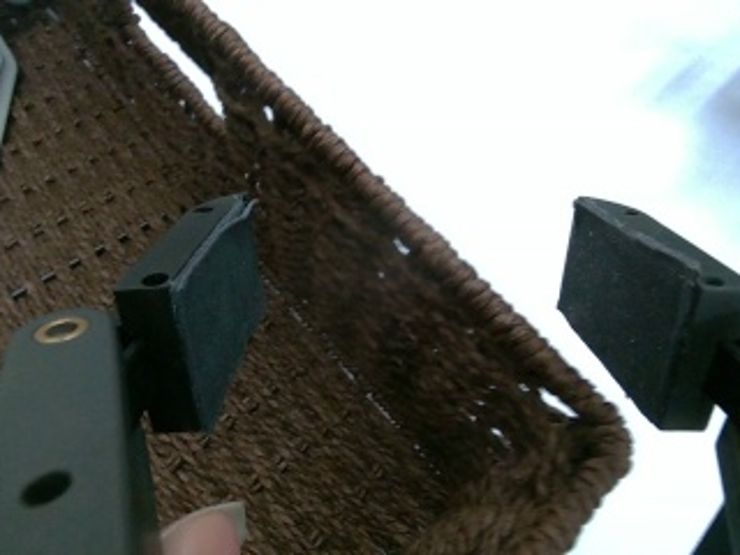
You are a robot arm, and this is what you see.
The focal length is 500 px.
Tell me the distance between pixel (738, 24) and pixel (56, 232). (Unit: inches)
20.2 inches.
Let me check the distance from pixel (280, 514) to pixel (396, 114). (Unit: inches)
8.9 inches.
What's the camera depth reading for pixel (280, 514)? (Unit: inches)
7.5 inches.
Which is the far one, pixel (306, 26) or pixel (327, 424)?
Pixel (306, 26).
